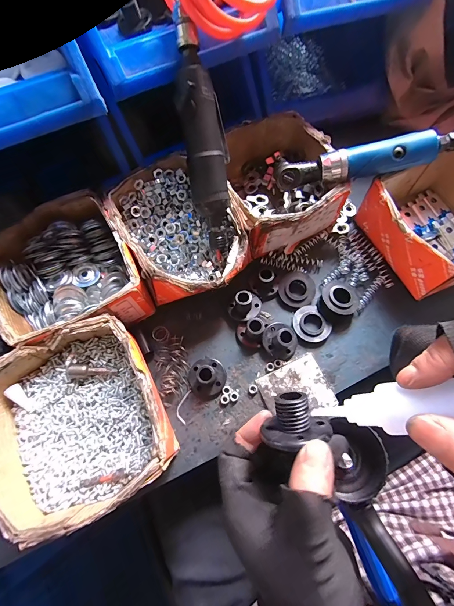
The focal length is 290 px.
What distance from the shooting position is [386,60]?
0.411m

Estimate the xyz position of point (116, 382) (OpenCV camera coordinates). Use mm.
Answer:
(-117, 84, 303)

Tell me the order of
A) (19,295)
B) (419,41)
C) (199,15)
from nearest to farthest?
(199,15)
(19,295)
(419,41)

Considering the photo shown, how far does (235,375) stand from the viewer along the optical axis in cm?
33.9

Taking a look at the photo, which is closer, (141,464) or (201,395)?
(141,464)

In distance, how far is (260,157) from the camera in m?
0.431

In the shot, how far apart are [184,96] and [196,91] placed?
1.5cm

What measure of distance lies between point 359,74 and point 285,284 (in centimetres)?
38.8

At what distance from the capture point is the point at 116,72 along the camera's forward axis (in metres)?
0.274

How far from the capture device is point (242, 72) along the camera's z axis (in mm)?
390

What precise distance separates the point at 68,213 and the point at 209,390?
27.2 cm

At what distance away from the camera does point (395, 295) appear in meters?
0.370

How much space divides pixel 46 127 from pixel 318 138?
0.314 m

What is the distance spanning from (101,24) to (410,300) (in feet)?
1.710

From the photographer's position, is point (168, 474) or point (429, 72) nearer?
point (168, 474)

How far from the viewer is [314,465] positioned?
0.151 meters

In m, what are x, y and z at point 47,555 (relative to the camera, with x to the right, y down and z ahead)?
(-0.279, 0.393, 0.447)

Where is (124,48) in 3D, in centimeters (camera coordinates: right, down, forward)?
(-9.9, -24.4, 27.6)

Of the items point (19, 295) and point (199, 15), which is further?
point (19, 295)

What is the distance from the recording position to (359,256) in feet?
1.240

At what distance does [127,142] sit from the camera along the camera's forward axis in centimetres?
37.2

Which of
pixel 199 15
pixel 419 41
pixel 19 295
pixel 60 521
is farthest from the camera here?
pixel 419 41

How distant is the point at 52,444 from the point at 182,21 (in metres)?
0.427
